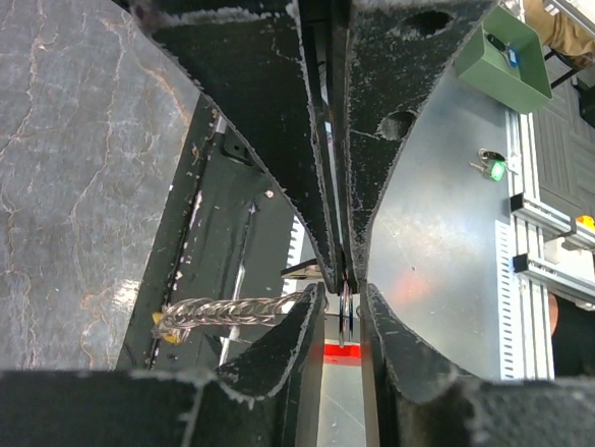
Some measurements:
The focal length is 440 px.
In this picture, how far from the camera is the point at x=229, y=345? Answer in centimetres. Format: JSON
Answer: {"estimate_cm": 44.3}
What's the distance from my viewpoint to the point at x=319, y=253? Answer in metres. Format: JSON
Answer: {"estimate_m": 0.132}
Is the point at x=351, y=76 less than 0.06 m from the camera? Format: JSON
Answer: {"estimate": false}
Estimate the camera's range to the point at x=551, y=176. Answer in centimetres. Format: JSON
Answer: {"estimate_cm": 231.0}
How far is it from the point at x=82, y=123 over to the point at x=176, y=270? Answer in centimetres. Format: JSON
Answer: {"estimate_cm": 17.0}
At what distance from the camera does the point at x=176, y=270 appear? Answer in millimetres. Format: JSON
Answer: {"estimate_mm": 449}
